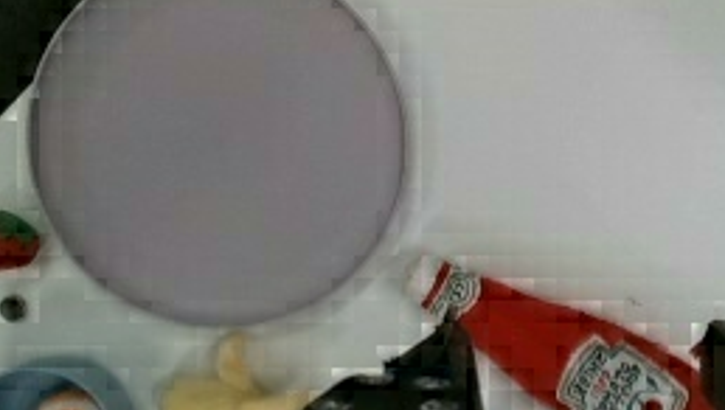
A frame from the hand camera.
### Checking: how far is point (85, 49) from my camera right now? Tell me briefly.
The estimated depth of point (85, 49) from the camera is 593 millimeters.

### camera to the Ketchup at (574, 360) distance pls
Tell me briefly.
The Ketchup at (574, 360) appears at a camera distance of 553 millimeters.

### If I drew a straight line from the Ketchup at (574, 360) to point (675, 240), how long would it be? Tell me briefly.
The real-world distance between the Ketchup at (574, 360) and point (675, 240) is approximately 114 millimeters.

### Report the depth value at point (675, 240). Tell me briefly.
In this image, the depth of point (675, 240) is roughly 584 millimeters.

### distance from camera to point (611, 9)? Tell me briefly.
Looking through the camera, point (611, 9) is about 592 millimeters away.

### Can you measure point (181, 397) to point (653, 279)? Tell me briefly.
Going straight from point (181, 397) to point (653, 279) covers 327 millimeters.

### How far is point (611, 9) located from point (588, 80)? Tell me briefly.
The 3D distance between point (611, 9) and point (588, 80) comes to 52 millimeters.

